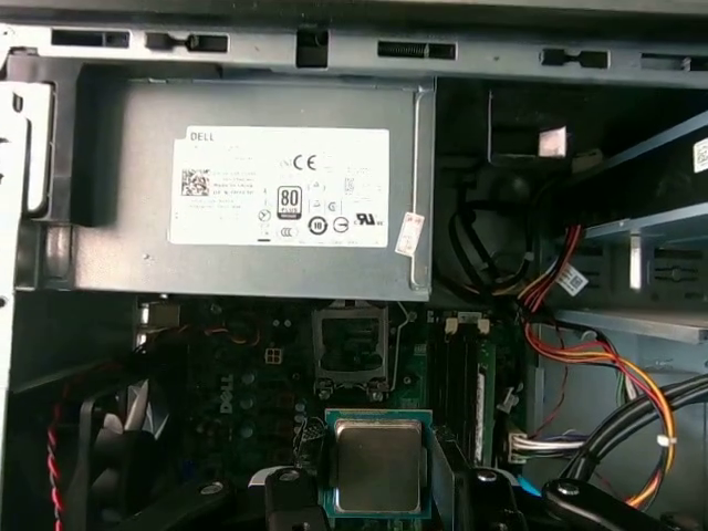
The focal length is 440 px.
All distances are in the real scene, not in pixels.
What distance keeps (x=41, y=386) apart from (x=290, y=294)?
10.4 centimetres

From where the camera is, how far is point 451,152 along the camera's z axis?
299mm

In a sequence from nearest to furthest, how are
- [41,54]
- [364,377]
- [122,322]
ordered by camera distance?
[41,54]
[122,322]
[364,377]

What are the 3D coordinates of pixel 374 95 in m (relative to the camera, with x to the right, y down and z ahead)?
(0.007, -0.064, 0.159)

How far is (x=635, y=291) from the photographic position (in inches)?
12.06

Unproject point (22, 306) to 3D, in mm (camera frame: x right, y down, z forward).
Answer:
(-114, 12, 149)

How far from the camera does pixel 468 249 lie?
30.9 cm

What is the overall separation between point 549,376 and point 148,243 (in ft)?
0.897

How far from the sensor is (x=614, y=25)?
0.149 m

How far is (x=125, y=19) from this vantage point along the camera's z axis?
0.148 meters

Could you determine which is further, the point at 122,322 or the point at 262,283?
the point at 122,322

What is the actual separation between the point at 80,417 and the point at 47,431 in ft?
0.045

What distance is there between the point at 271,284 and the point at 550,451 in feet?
0.663

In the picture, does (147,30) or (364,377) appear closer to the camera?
(147,30)

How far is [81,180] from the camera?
0.151 meters

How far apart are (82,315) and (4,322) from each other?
6.4 centimetres

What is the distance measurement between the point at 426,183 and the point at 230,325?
18.9 centimetres

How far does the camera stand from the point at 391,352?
0.976 feet

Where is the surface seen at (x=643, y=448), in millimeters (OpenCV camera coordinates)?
(201, 124, 301)

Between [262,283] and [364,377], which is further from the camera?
[364,377]

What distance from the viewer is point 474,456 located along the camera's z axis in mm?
278

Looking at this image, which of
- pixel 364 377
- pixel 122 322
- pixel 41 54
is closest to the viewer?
pixel 41 54

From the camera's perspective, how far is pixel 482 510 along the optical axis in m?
0.095
